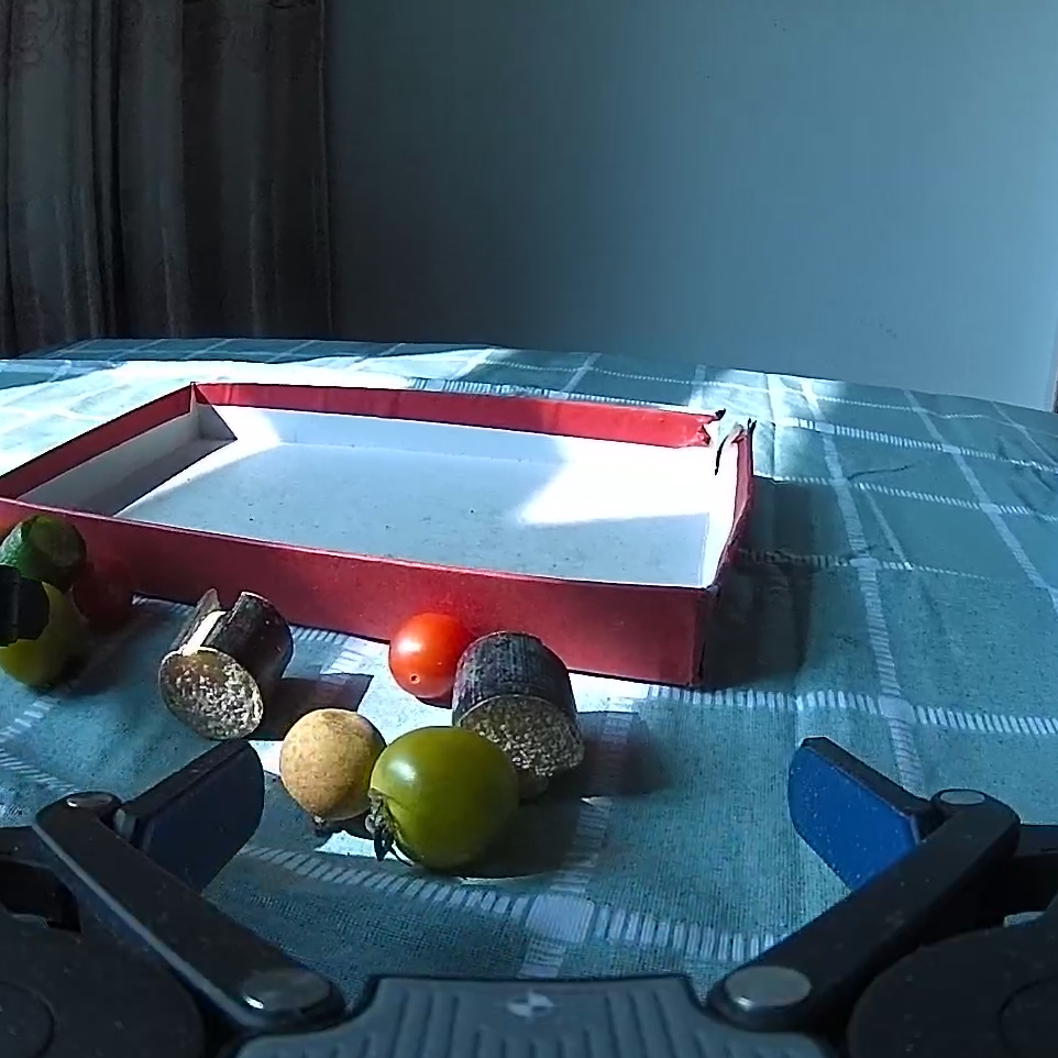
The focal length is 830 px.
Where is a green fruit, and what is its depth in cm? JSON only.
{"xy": [44, 549], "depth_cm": 25.6}
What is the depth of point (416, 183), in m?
1.291
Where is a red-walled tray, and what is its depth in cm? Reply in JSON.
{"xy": [252, 475], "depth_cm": 41.3}
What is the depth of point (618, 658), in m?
0.257
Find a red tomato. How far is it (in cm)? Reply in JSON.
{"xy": [429, 643], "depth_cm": 24.6}
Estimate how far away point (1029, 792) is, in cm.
20.3
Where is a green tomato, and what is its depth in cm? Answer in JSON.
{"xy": [441, 792], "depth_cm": 17.7}
